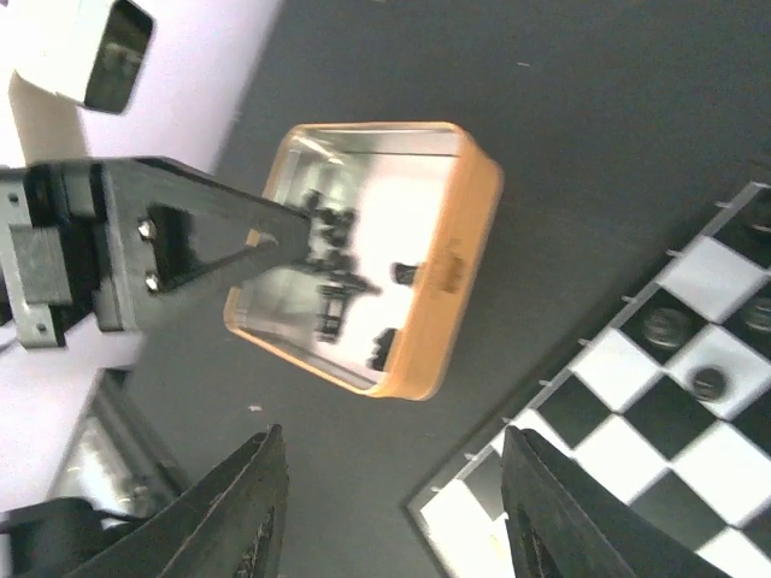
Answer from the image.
**From where this photo was taken, how far away is the black pawn at (x=707, y=382), in inches?**
roughly 8.4 in

**Does the end effector have to travel left to line up with the black pawn at (x=707, y=382)? Write 1 for yes and 0 for no.**
0

